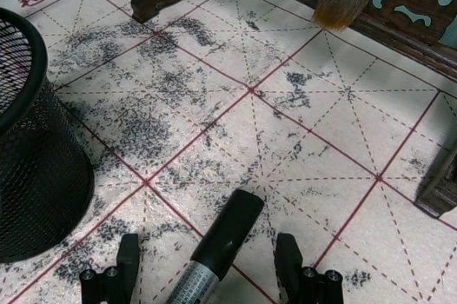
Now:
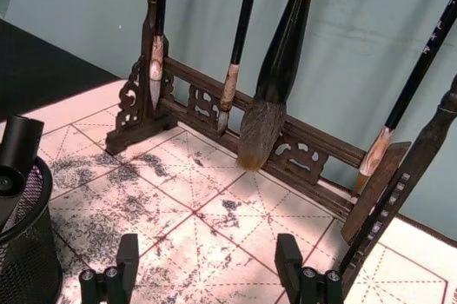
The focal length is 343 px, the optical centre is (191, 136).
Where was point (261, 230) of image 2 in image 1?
[339, 110]
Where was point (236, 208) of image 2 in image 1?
[305, 82]
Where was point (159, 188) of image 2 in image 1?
[204, 60]
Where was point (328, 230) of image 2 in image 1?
[431, 108]
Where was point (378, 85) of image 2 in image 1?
out of view
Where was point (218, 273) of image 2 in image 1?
[285, 165]
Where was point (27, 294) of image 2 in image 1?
[46, 203]
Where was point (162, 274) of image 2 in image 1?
[213, 169]
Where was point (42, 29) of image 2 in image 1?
out of view
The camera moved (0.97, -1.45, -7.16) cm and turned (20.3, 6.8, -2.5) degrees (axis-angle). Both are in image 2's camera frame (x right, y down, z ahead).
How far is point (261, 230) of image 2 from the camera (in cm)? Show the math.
Match in image 1: (339, 110)
Lens distortion: small
Corrected for the turn = (339, 110) rotated by (-20.3, -6.8, 2.5) degrees = (296, 238)
Disparity in x = 296 - 261 = 35 px
Pixels from centre = 296 - 191 = 105 px
Depth = (focal length * move right - pixels from centre * move ahead) / disparity = (343 * 0.97 - 105 * (-7.16)) / 35 = (332.71 - (-751.8)) / 35 = 1084.51 / 35 = 31.0 cm
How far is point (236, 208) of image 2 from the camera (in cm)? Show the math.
Match in image 1: (305, 82)
Lens distortion: small
Corrected for the turn = (305, 82) rotated by (-20.3, -6.8, 2.5) degrees = (261, 209)
Disparity in x = 261 - 236 = 25 px
Pixels from centre = 261 - 191 = 70 px
Depth = (focal length * move right - pixels from centre * move ahead) / disparity = (343 * 0.97 - 70 * (-7.16)) / 25 = (332.71 - (-501.2)) / 25 = 833.91 / 25 = 33.4 cm
